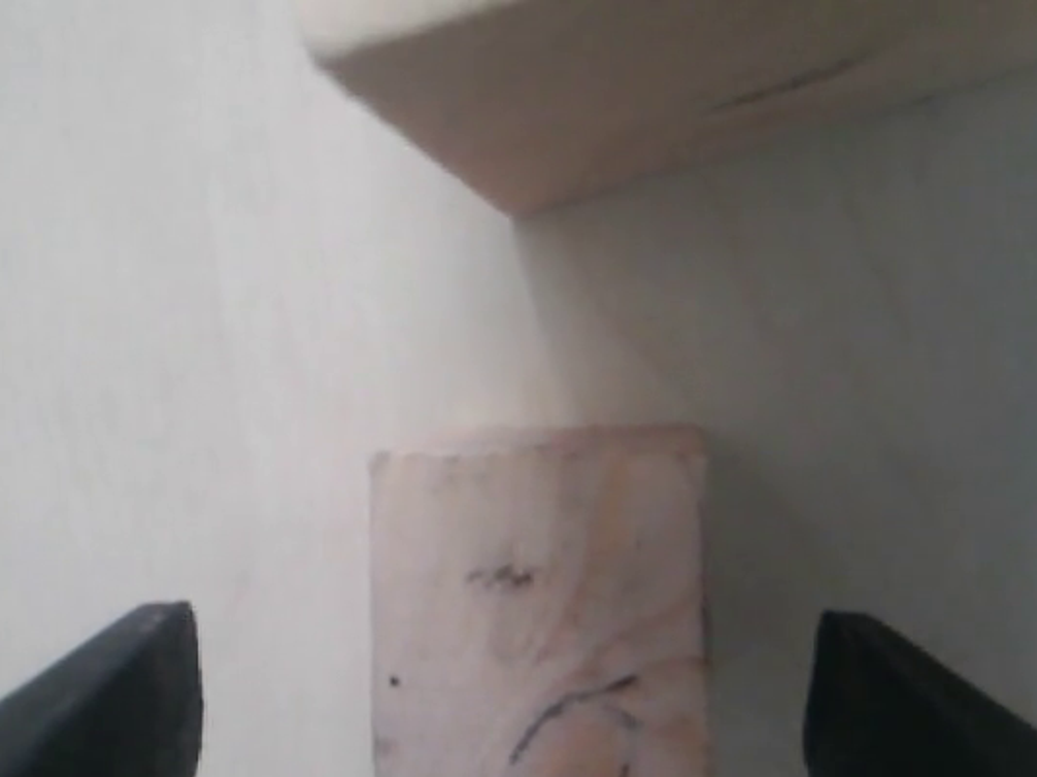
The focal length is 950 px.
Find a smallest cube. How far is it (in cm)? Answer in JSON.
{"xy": [540, 671], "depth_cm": 11.0}
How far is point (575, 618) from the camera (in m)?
0.11
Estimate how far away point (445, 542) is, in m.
0.11
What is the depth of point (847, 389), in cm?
13.8
